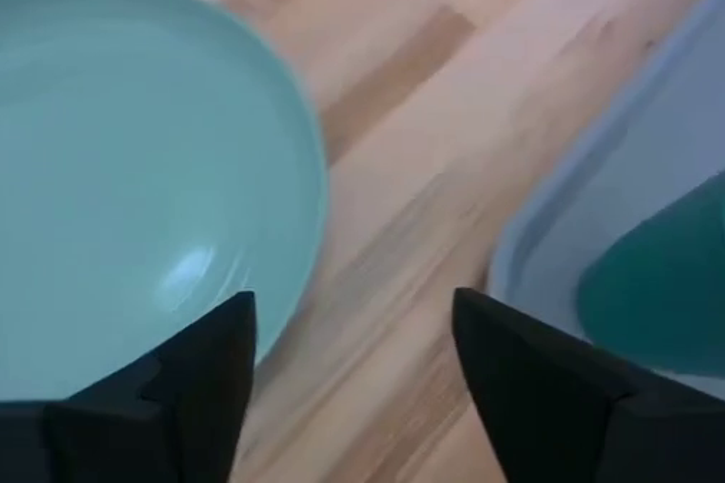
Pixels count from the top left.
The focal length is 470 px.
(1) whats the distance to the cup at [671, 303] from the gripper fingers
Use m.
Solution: ~0.133 m
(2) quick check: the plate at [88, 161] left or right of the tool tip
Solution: left
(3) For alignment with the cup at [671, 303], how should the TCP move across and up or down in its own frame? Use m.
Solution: right 0.120 m, then down 0.026 m
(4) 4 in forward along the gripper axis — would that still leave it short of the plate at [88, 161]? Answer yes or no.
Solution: yes
